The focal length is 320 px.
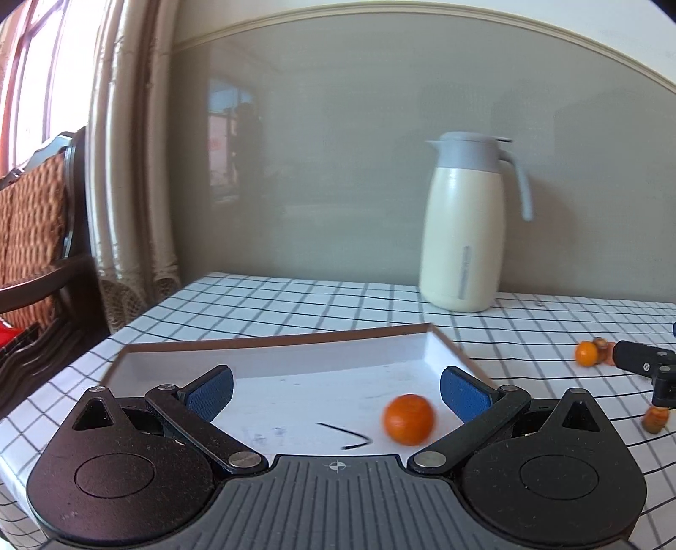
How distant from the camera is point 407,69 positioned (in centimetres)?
46.9

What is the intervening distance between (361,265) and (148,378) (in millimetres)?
433

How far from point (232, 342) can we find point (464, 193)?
1.192 feet

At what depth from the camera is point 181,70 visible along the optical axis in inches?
20.95

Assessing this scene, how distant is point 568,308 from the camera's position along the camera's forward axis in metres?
0.47

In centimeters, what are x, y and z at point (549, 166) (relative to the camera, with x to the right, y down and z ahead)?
(40.4, -24.1, 47.1)

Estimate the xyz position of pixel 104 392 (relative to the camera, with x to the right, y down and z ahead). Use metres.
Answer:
(-0.075, 0.032, 0.077)

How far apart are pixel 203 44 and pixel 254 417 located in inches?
29.70

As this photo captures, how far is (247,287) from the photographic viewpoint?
22.28 inches

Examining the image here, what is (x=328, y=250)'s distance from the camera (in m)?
0.61

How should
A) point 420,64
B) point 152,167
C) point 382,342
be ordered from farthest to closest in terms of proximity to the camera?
point 152,167, point 420,64, point 382,342

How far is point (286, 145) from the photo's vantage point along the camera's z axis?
0.56 meters

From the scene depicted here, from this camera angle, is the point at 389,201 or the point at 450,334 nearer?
the point at 450,334

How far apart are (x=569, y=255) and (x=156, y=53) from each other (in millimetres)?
954

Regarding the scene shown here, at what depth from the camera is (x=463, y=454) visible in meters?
0.06

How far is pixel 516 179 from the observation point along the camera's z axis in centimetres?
49.5

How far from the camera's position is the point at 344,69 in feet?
1.61

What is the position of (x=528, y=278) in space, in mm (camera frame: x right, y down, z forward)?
(379, -28, 551)

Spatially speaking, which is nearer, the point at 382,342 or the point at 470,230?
the point at 382,342

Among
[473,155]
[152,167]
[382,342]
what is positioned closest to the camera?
[382,342]

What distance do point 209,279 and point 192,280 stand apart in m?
0.12

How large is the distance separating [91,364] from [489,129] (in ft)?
2.38
